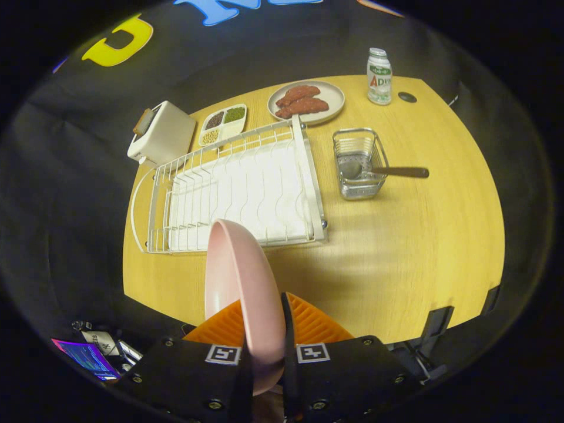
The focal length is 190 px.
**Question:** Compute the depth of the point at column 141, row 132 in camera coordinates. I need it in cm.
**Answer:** 39.0 cm

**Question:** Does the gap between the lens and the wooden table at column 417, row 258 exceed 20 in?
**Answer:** no

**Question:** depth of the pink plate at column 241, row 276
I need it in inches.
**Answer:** 3.9 in

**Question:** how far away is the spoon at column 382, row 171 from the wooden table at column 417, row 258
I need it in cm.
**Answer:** 17.5 cm

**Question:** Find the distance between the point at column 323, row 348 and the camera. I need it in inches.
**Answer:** 2.4 in

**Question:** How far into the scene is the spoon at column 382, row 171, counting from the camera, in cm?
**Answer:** 23.8 cm

